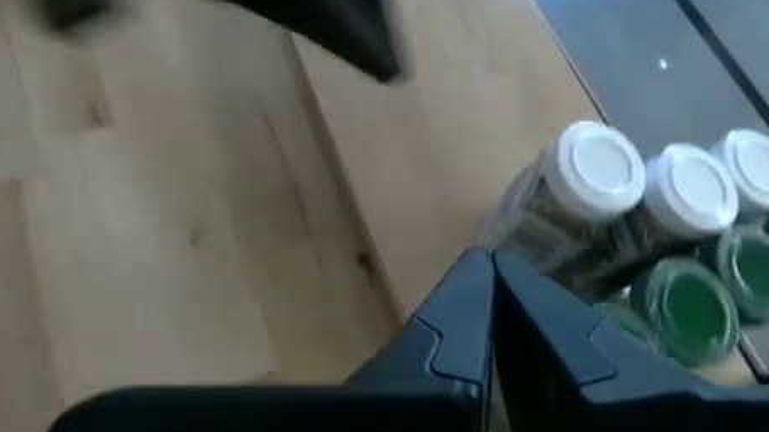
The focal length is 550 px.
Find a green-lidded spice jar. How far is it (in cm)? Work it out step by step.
Position in the image: (680, 299)
Edge pixels: (655, 267), (722, 356)
Size in the image = √((722 - 655)² + (356 - 267)²) = 111 px
True size ≈ 4.4 cm
Distance from the camera = focal length · true size / size in the image = 550 · 4.4 / 111 = 21.8 cm
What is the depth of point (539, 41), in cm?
42.4
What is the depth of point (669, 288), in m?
0.227
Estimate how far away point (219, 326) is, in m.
0.311
